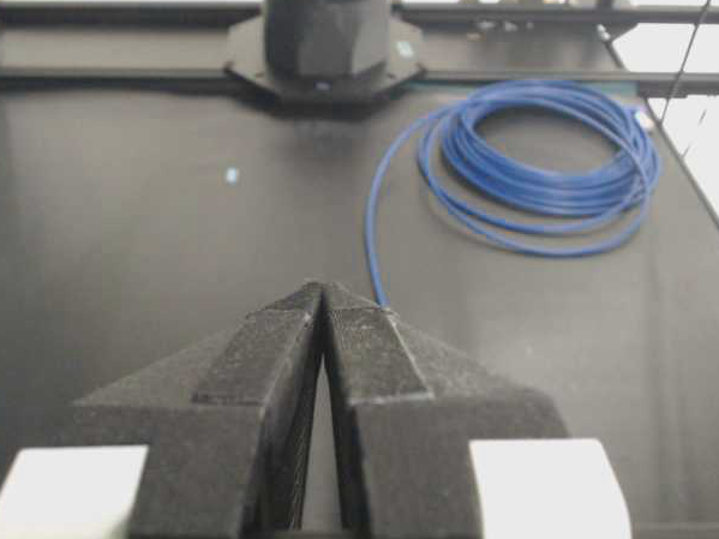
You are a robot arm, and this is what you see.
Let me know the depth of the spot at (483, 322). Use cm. 44.2
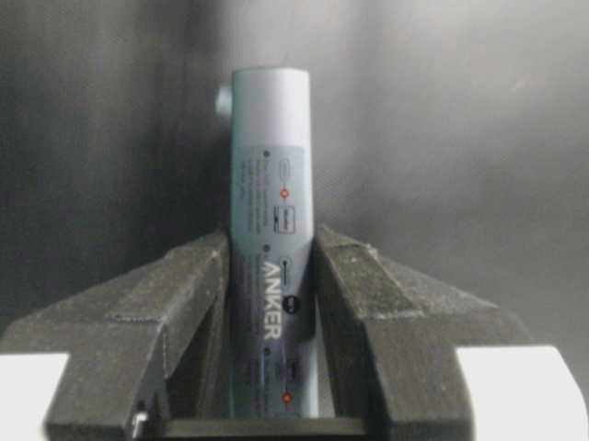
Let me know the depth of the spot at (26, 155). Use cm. 18.9
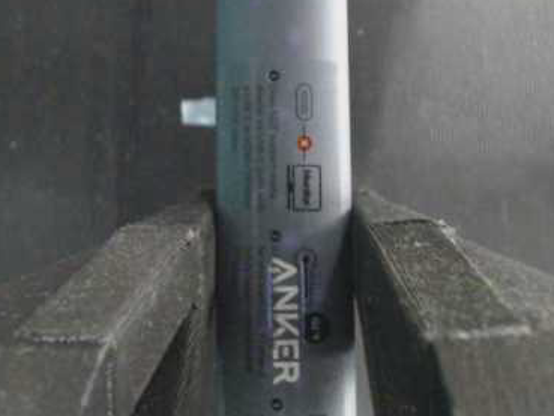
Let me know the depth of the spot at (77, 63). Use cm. 21.7
